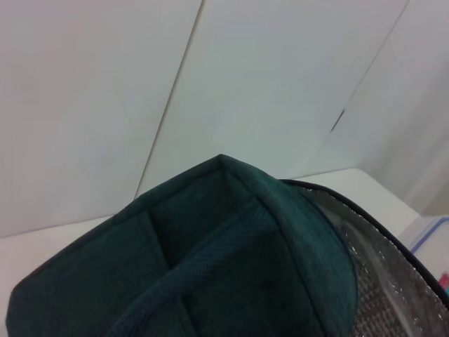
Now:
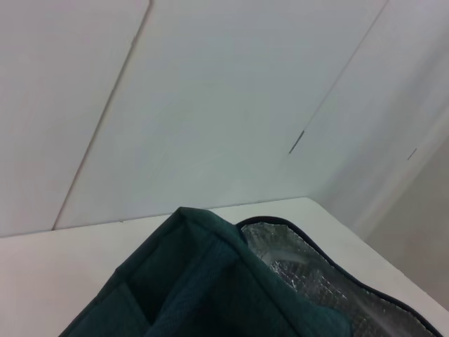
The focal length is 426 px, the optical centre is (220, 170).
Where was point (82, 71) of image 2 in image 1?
[142, 95]
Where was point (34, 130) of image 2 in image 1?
[111, 142]
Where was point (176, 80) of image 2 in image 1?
[216, 88]
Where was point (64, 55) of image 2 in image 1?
[129, 87]
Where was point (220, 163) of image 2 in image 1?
[263, 147]
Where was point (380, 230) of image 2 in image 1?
[446, 192]
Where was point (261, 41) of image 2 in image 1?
[289, 44]
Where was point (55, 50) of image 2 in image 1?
[121, 84]
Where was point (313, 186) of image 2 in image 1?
[362, 157]
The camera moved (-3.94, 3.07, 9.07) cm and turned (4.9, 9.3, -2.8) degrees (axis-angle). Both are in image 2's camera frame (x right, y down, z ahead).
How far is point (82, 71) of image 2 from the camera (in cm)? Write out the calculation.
In image 1: (142, 95)
Lens distortion: small
Corrected for the turn = (142, 95) rotated by (-4.9, -9.3, 2.8) degrees = (72, 124)
Disparity in y = 124 - 71 = 53 px
Pixels from centre = 124 - 170 = -46 px
Depth = (focal length * move down - pixels from centre * move ahead) / disparity = (426 * 3.07 - (-46) * 9.07) / 53 = (1307.82 - (-417.22)) / 53 = 1725.04 / 53 = 32.5 cm
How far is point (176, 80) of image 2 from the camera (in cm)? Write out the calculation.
In image 1: (216, 88)
Lens distortion: small
Corrected for the turn = (216, 88) rotated by (-4.9, -9.3, 2.8) degrees = (150, 123)
Disparity in y = 123 - 80 = 43 px
Pixels from centre = 123 - 170 = -47 px
Depth = (focal length * move down - pixels from centre * move ahead) / disparity = (426 * 3.07 - (-47) * 9.07) / 43 = (1307.82 - (-426.29)) / 43 = 1734.11 / 43 = 40.3 cm
